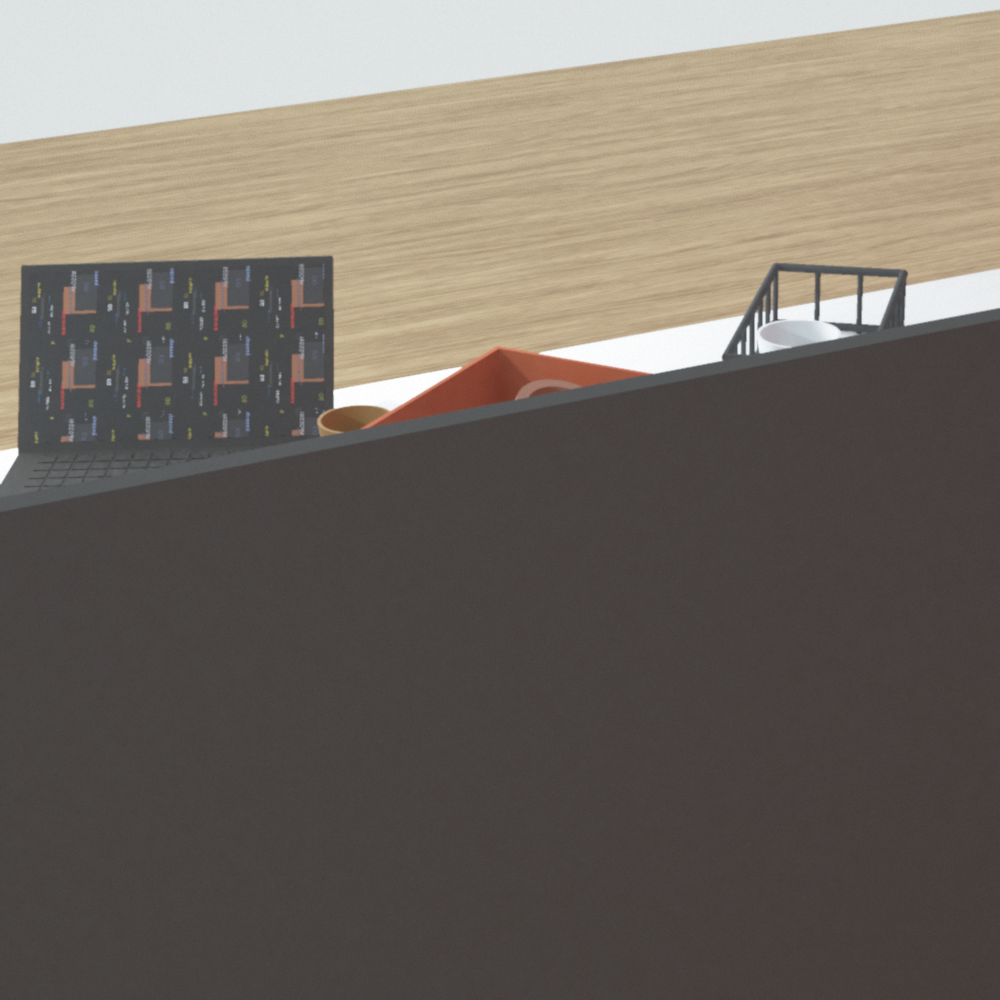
Distance from camera to the laptop at x=167, y=363 minus distance to pixel x=766, y=973: what is it (m)? Number only.
0.54
Distance of pixel x=82, y=388 from the lens (m)? Number only.
2.08
Next, the distance between pixel x=173, y=423 and pixel x=217, y=358. Report lengths in m. Number only.
0.08
If you measured from the camera, would pixel x=217, y=358 or pixel x=9, y=418 be closer?
pixel x=217, y=358
Camera-to-pixel x=151, y=274 range (m)? Number only.
2.10
